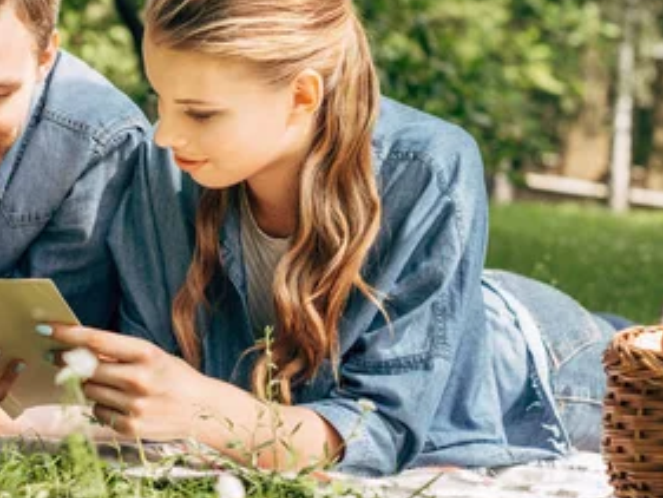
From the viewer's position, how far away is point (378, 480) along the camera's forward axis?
3209mm

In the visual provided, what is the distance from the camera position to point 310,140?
3241mm

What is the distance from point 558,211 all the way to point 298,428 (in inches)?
516

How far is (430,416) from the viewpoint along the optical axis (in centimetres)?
328

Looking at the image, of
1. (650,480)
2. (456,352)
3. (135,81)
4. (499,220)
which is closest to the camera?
(650,480)

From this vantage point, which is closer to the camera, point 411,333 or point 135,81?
point 411,333

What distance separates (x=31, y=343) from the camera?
10.2 ft

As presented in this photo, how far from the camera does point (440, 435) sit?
11.4 ft

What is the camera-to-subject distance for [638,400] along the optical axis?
2848 millimetres

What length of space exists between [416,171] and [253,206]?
1.28ft

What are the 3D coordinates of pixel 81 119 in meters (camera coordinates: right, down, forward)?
(-0.61, -0.32, 3.63)

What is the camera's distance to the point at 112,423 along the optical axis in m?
2.99

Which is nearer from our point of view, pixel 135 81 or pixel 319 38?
pixel 319 38

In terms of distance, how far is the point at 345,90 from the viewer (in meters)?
3.21

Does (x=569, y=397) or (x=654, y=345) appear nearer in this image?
(x=654, y=345)

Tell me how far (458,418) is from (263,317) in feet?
1.72

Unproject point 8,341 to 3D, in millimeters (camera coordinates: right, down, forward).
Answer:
(-676, 192, 3106)

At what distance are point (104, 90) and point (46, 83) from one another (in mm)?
156

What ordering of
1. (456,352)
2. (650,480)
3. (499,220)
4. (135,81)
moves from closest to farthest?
(650,480) → (456,352) → (135,81) → (499,220)

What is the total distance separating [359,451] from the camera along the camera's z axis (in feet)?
10.4

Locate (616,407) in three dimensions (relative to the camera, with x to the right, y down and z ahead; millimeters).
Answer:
(551, 306, 2937)

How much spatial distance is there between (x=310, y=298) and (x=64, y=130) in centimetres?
81

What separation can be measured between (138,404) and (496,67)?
5718mm
